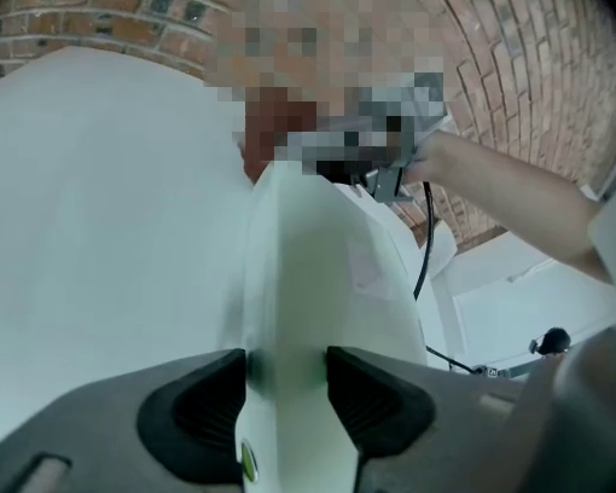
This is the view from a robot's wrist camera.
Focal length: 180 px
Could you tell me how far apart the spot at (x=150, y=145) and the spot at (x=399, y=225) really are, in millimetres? Approx. 719 millimeters.
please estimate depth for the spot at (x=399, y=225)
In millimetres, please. Approx. 656 millimeters.
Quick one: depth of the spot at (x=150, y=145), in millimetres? Approx. 136 millimeters.
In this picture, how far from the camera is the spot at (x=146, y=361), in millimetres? Approx. 74 millimeters.
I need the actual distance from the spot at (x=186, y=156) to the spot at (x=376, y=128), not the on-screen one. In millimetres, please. Approx. 195 millimeters.
